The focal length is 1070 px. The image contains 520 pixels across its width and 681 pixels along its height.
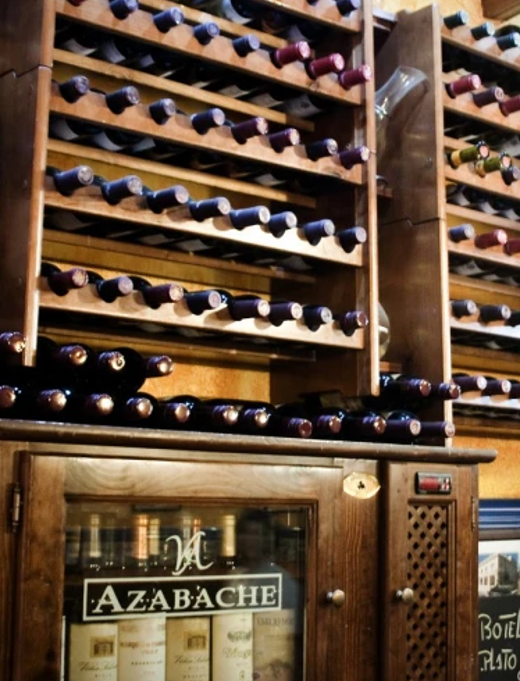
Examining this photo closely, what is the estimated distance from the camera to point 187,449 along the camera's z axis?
6.22 feet

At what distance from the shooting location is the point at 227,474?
6.41 ft

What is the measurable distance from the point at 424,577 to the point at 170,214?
3.02ft

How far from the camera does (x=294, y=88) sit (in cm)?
243

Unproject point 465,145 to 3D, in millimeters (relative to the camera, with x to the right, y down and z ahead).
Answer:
(557, -530, 2873)

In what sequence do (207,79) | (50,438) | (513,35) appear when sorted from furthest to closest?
(513,35), (207,79), (50,438)

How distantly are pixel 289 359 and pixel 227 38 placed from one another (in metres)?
0.77

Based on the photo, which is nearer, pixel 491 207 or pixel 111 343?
pixel 111 343

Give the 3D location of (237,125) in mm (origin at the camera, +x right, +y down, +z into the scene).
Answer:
(-49, -455, 2256)

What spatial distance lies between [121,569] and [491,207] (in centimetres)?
166

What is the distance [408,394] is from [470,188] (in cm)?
74

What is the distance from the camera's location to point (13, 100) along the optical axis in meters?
2.06

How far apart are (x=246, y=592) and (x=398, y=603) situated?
0.35 m

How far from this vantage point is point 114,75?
219 cm

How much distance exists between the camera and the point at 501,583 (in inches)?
123

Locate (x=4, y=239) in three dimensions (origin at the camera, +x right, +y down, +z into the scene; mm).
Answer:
(-478, -189, 2018)

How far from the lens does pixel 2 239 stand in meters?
2.03

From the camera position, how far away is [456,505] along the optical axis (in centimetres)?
233

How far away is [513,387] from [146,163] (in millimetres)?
1190

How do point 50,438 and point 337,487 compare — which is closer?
point 50,438

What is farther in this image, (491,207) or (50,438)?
(491,207)

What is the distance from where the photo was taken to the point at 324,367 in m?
2.52

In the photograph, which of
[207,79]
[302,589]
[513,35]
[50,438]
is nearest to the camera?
[50,438]
